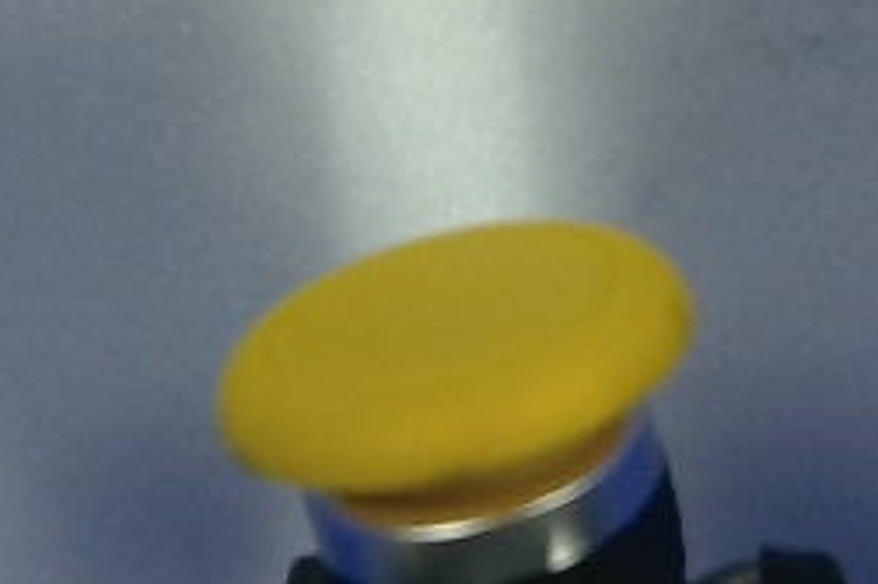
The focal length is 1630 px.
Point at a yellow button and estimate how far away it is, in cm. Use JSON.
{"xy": [445, 375], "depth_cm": 13.8}
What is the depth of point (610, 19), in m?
0.183
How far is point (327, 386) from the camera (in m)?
0.141
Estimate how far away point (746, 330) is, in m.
0.192
